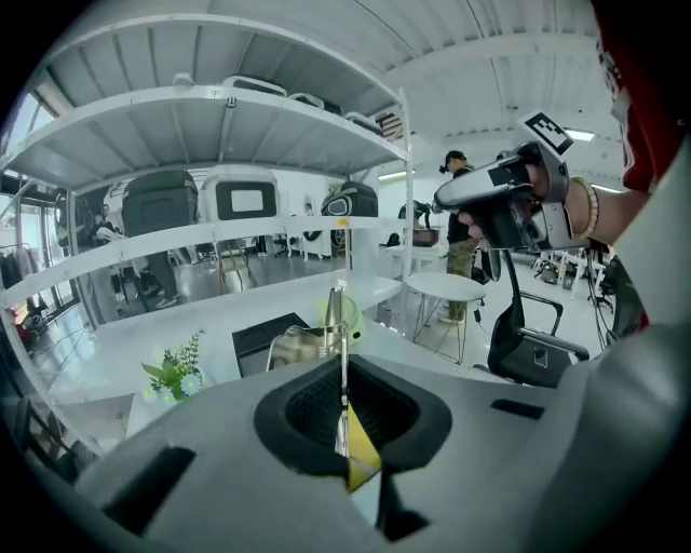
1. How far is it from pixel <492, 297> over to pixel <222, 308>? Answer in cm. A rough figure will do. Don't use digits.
three hundred twelve centimetres
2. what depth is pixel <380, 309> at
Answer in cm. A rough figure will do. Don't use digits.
two hundred centimetres
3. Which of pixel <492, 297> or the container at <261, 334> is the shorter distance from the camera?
the container at <261, 334>
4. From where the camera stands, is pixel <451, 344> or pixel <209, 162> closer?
pixel <209, 162>
